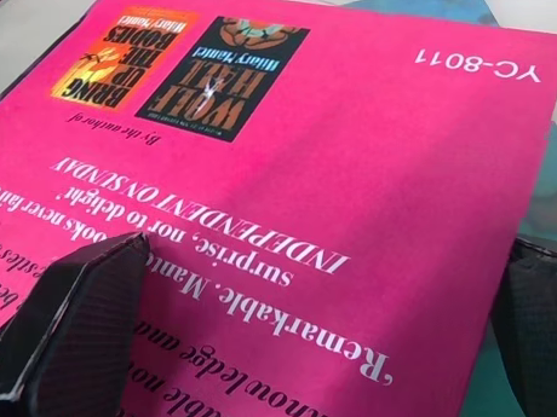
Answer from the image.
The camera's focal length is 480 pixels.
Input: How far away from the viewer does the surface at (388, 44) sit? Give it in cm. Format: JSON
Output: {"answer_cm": 12.4}
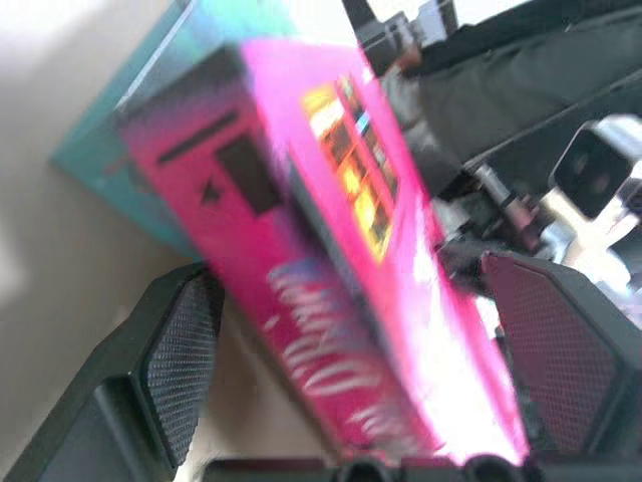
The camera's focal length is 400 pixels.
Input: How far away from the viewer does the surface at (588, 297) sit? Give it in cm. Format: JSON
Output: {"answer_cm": 7.2}
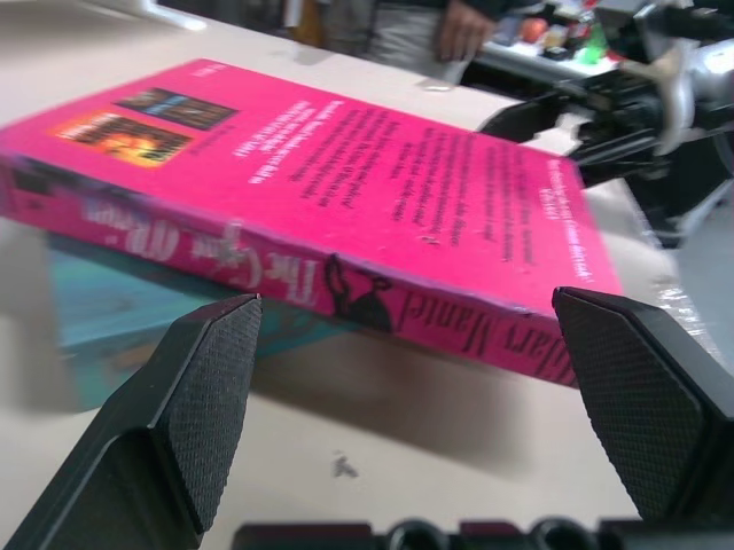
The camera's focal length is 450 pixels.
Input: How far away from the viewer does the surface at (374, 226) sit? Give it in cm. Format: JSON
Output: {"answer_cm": 16.3}
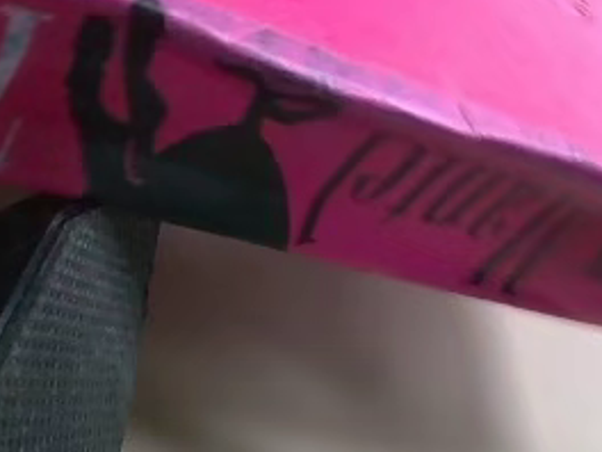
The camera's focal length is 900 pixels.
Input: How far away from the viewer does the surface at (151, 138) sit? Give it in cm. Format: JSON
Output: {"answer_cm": 7.5}
